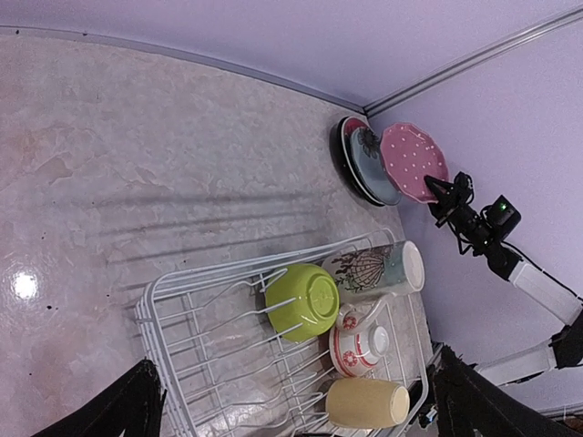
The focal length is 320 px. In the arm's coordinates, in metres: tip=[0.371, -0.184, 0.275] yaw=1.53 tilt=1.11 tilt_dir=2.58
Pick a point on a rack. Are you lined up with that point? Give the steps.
Rack: pixel (238, 381)
Where the gripper would land if lowered vertically: (108, 353)
Error right in the image ≈ 0.163 m
Error up in the image ≈ -0.023 m
Image right, in the arm's axes = (cos(yaw), sin(yaw)) = (cos(1.53), sin(1.53)) = (0.041, 0.999)
Image up, in the arm's axes = (-sin(yaw), cos(yaw)) = (-0.999, 0.041)
Move = error right * image right + error up * image up = 0.163 * (0.041, 0.999) + (-0.023) * (-0.999, 0.041) = (0.030, 0.162) m
Goal = tip + move = (0.371, -0.184) + (0.030, 0.162) = (0.401, -0.022) m
Distance to move = sqrt(0.030^2 + 0.162^2) = 0.165 m
Lined up (within 0.02 m)? 0.165 >= 0.02, so no
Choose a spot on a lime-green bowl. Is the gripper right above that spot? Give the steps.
Lime-green bowl: pixel (306, 282)
Where the gripper would land if lowered vertically: (108, 353)
Error right in the image ≈ 0.213 m
Error up in the image ≈ 0.102 m
Image right, in the arm's axes = (cos(yaw), sin(yaw)) = (cos(1.53), sin(1.53)) = (0.041, 0.999)
Image up, in the arm's axes = (-sin(yaw), cos(yaw)) = (-0.999, 0.041)
Move = error right * image right + error up * image up = 0.213 * (0.041, 0.999) + 0.102 * (-0.999, 0.041) = (-0.093, 0.217) m
Goal = tip + move = (0.371, -0.184) + (-0.093, 0.217) = (0.278, 0.033) m
Distance to move = sqrt((-0.093)^2 + 0.217^2) = 0.236 m
Lined up (within 0.02 m)? 0.236 >= 0.02, so no
